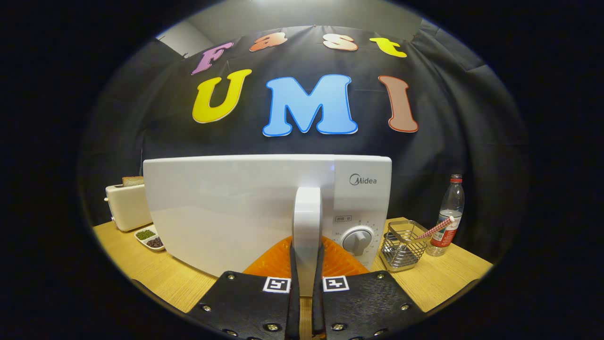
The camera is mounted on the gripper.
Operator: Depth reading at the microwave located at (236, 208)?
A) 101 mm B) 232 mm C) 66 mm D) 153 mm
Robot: D
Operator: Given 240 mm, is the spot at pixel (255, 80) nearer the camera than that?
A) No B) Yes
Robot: A
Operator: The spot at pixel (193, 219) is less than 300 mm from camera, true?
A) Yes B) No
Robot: A
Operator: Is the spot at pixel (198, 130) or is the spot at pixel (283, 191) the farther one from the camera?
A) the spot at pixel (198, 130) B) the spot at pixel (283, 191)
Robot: A
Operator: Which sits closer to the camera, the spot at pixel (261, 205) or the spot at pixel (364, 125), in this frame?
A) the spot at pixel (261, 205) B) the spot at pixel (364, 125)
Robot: A
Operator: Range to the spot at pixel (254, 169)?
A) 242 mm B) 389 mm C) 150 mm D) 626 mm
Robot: C
